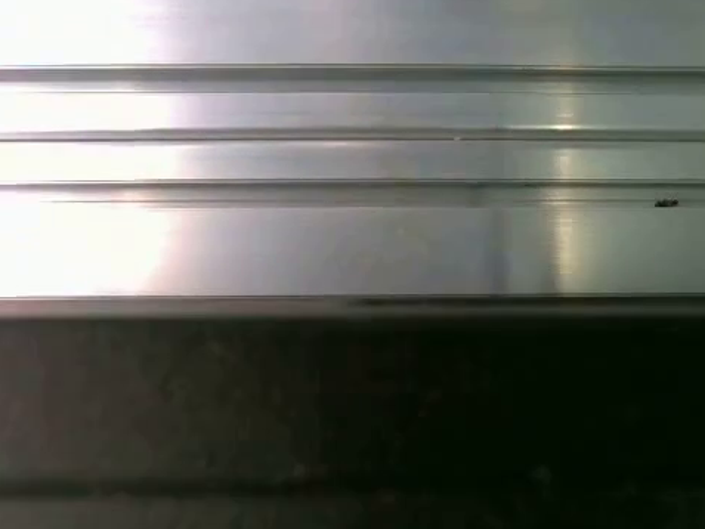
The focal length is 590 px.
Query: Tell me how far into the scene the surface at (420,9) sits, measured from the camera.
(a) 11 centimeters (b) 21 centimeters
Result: (b) 21 centimeters
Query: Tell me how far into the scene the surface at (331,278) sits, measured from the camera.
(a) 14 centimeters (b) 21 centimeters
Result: (b) 21 centimeters
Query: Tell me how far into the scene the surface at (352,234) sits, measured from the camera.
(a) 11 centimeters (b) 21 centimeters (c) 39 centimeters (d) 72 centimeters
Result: (b) 21 centimeters
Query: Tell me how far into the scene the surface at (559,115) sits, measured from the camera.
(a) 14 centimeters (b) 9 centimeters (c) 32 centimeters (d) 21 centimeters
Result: (d) 21 centimeters
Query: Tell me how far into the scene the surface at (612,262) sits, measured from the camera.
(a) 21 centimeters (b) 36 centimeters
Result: (a) 21 centimeters
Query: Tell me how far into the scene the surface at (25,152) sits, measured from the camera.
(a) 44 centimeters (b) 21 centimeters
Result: (b) 21 centimeters
